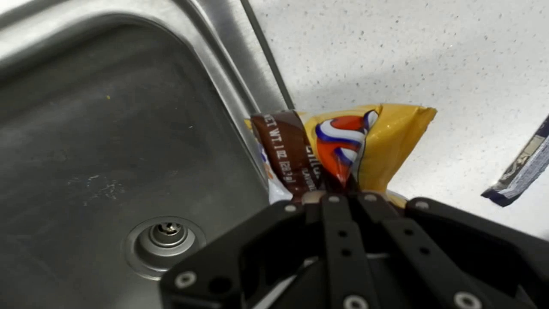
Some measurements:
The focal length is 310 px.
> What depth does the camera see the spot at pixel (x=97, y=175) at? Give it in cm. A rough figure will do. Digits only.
38
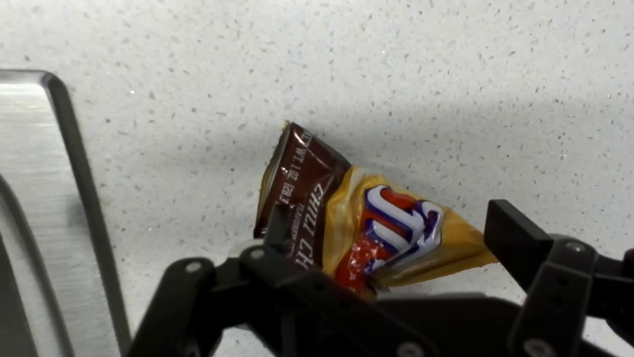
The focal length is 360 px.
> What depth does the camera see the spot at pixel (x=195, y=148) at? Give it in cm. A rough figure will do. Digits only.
19
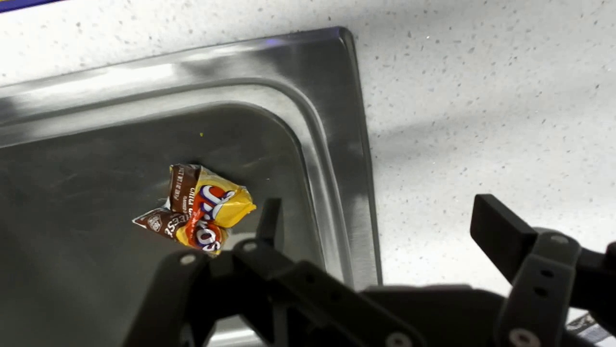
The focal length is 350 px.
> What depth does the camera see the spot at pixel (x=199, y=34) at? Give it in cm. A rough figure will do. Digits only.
22
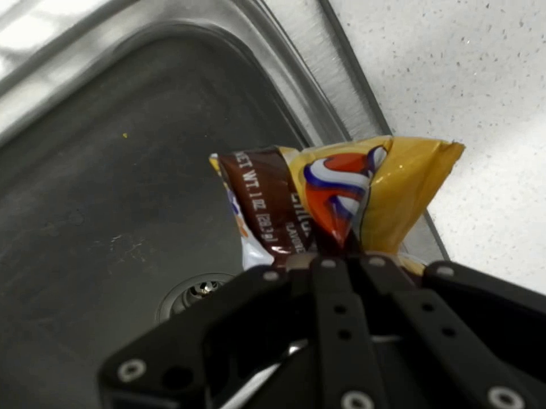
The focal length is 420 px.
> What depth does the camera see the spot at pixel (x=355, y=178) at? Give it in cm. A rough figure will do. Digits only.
15
